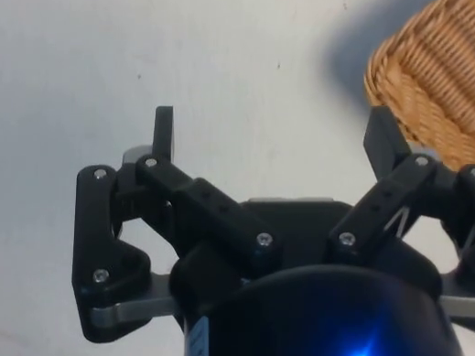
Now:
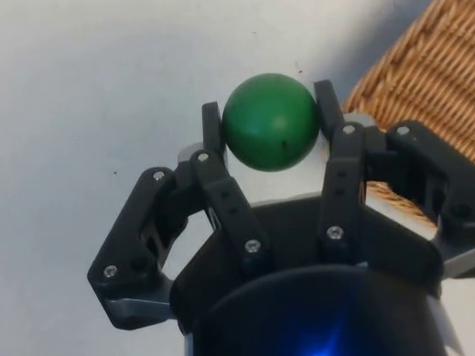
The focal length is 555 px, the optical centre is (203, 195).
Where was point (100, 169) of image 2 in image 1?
[125, 71]
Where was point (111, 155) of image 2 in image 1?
[140, 57]
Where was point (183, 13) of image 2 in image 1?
out of view
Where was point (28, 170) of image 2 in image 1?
[50, 59]
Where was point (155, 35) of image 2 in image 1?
out of view
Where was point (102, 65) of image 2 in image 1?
out of view
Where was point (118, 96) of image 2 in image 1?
out of view
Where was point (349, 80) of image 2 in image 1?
[386, 24]
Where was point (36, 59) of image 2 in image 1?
out of view
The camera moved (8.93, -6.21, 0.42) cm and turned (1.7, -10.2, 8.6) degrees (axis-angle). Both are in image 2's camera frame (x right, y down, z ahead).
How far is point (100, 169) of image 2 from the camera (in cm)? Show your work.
Same point in image 1: (125, 71)
Lens distortion: small
With the camera's turn undone = (125, 71) rotated by (-1.7, 10.2, -8.6) degrees = (208, 95)
Shift in x = 208 - 100 = 108 px
Pixels from centre = 208 - 203 = 5 px
Depth = (focal length × move right - pixels from centre × move ahead) / shift = (555 × 8.93 - 5 × 0.42) / 108 = (4956.15 - 2.1) / 108 = 4954.05 / 108 = 45.9 cm
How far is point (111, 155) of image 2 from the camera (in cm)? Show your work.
Same point in image 1: (140, 57)
Lens distortion: small
With the camera's turn undone = (140, 57) rotated by (-1.7, 10.2, -8.6) degrees = (220, 79)
Shift in x = 220 - 111 = 109 px
Pixels from centre = 220 - 203 = 17 px
Depth = (focal length × move right - pixels from centre × move ahead) / shift = (555 × 8.93 - 17 × 0.42) / 109 = (4956.15 - 7.14) / 109 = 4949.01 / 109 = 45.4 cm
